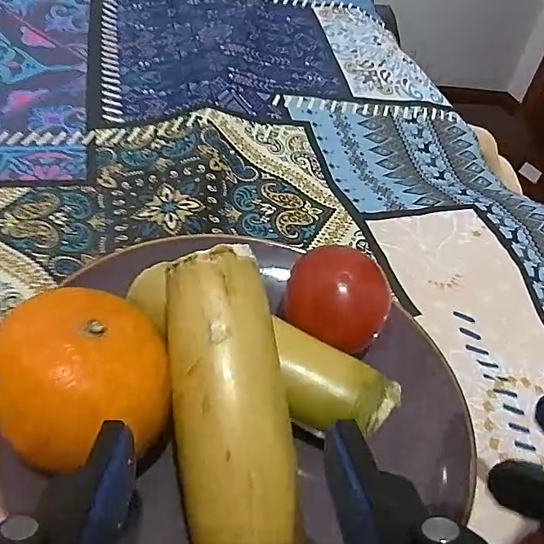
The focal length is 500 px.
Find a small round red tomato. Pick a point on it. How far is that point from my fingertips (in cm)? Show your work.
Where the fingertips would meet: pixel (231, 436), depth ≈ 13.1 cm
Small round red tomato: pixel (337, 292), depth ≈ 20.1 cm
Forward = object depth - fingertip depth = 20.1 - 13.1 = 7.0 cm
Right of the fingertips ≈ 4.3 cm
Down from the fingertips ≈ -4.0 cm
Total distance = √(forward² + right² + down²) = √(7.0² + 4.3² + (-4.0)²) = 9.1 cm
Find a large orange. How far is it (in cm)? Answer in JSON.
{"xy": [74, 358], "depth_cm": 14.5}
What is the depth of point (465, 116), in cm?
174.7
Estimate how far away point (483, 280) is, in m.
0.279
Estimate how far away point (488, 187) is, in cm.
37.4
